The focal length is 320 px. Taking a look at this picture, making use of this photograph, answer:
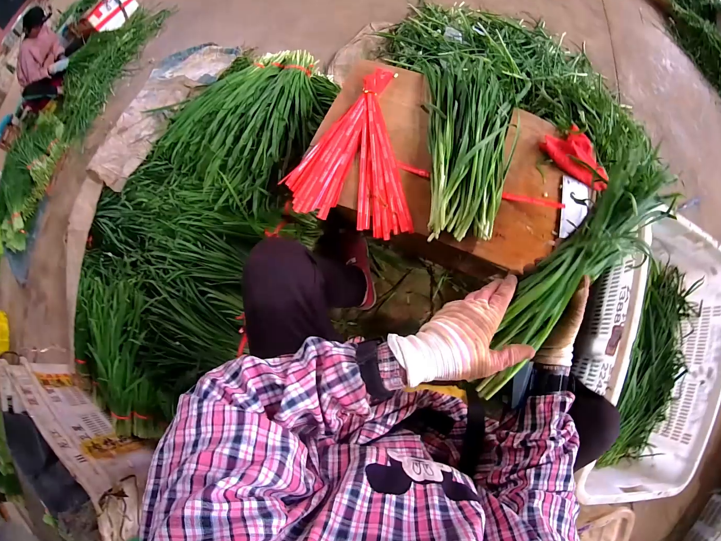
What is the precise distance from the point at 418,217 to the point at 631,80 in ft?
4.61

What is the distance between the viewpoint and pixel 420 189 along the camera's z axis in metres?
0.57

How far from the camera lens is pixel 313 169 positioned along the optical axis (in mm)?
588

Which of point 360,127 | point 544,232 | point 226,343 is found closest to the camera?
point 544,232

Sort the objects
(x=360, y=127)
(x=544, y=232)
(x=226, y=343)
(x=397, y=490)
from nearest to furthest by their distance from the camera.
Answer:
(x=397, y=490) < (x=544, y=232) < (x=360, y=127) < (x=226, y=343)

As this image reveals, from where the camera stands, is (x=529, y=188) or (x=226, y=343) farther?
(x=226, y=343)

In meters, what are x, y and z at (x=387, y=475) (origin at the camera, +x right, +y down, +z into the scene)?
(0.021, 0.203, 0.271)

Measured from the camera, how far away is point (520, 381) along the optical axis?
1.161ft

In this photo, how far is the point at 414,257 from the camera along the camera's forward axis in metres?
0.83

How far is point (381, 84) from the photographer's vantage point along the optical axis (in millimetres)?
600

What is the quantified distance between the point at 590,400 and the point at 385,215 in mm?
479

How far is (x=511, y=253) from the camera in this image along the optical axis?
0.54 m

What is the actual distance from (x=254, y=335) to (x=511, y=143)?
580mm

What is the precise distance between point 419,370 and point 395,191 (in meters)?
0.37

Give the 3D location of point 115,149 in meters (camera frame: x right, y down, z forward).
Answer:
(-0.770, -0.358, 0.727)

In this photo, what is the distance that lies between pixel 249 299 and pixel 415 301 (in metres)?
0.50

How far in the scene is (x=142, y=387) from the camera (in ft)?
2.31

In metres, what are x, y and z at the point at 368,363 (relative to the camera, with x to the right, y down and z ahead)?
(0.006, 0.089, 0.301)

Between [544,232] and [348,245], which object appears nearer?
[544,232]

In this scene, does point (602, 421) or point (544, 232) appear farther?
point (544, 232)

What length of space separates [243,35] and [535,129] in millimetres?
1293

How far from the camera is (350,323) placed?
84.6cm

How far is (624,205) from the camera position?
1.063 ft
